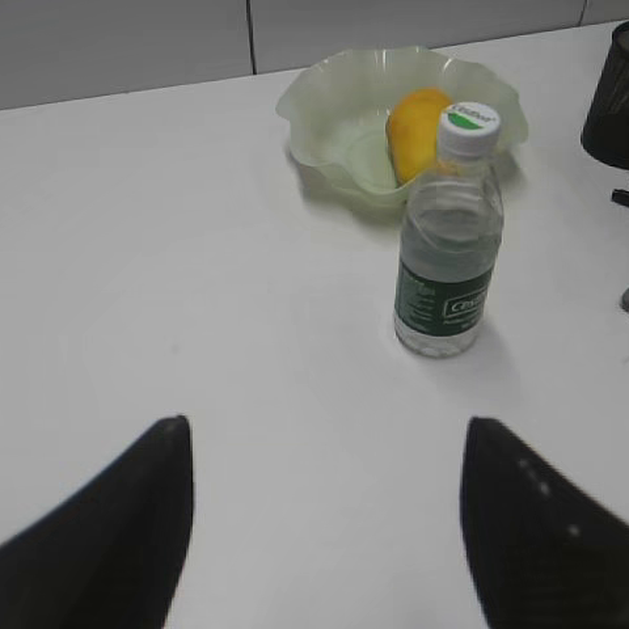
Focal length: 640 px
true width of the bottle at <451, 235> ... 0.054 m
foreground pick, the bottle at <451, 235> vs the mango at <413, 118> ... the bottle
